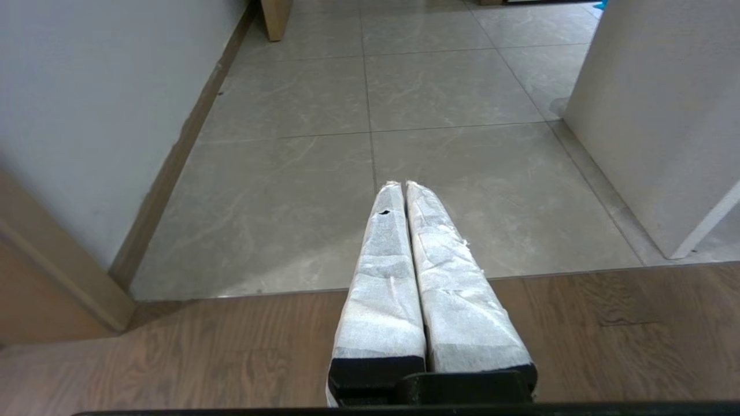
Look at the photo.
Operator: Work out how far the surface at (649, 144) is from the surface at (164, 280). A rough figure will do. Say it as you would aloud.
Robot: One thousand two hundred nine millimetres.
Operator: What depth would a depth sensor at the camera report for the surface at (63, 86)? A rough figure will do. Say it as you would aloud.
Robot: Seven hundred thirty-two millimetres.
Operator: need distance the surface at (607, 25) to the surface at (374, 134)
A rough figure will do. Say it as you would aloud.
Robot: Seven hundred twenty-five millimetres.
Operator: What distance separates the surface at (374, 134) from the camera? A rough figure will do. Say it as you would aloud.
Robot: One thousand two hundred sixty-seven millimetres.
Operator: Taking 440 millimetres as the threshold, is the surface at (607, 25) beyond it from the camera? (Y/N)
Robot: Y.
